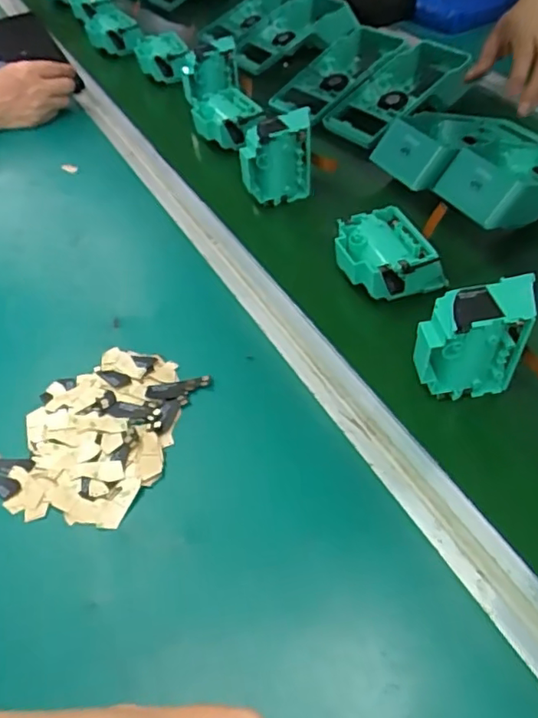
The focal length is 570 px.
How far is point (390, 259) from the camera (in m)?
0.458
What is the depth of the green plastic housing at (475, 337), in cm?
38.7
